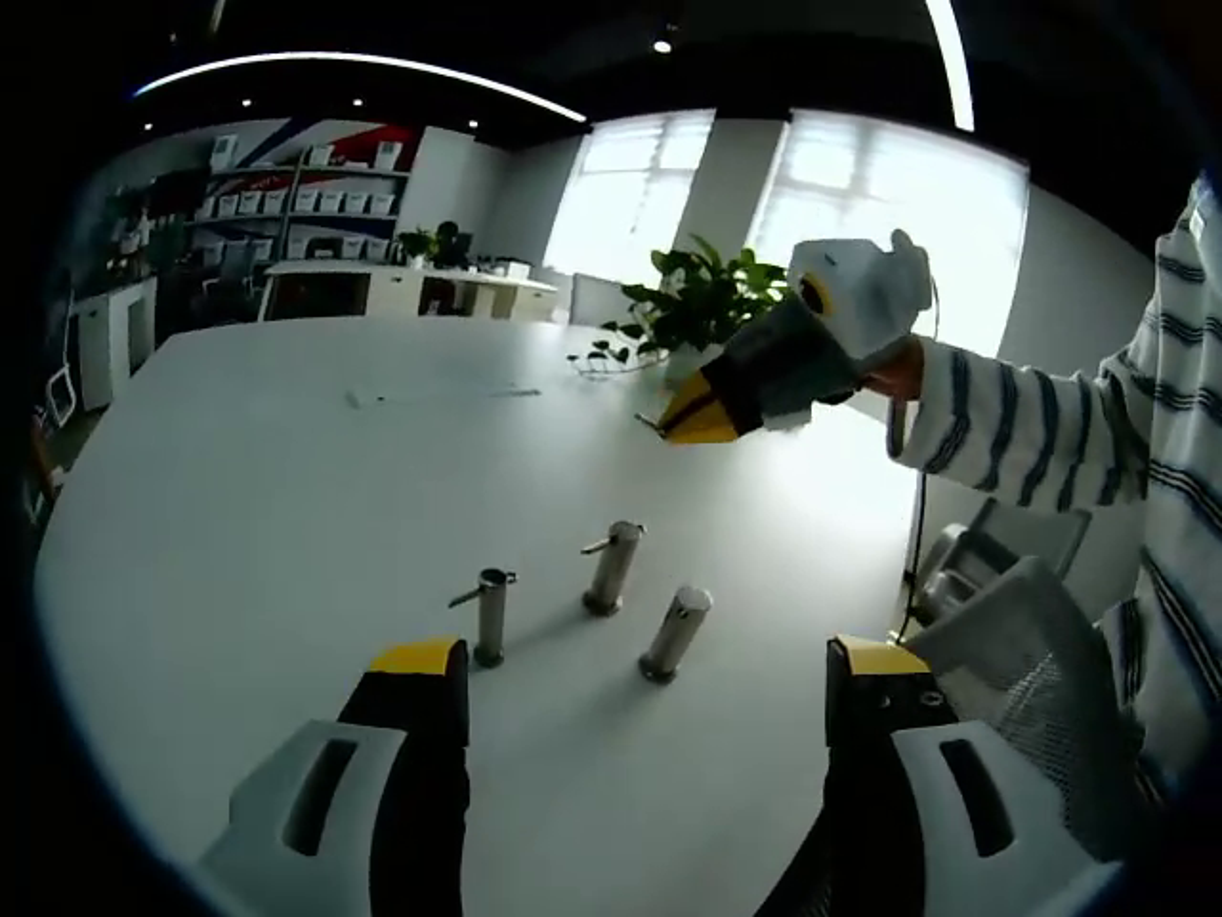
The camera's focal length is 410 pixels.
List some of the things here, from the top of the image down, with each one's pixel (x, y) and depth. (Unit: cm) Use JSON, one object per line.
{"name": "white storage box", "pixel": [354, 201], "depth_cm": 301.5}
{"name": "white storage box", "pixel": [375, 251], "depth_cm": 352.6}
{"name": "white desk", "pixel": [392, 289], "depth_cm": 220.4}
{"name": "green potted plant", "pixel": [699, 298], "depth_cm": 80.5}
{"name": "silver metal cylinder", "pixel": [491, 587], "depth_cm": 17.1}
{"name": "silver metal cylinder", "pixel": [604, 595], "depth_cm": 25.5}
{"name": "silver metal cylinder", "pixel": [690, 606], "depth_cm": 19.8}

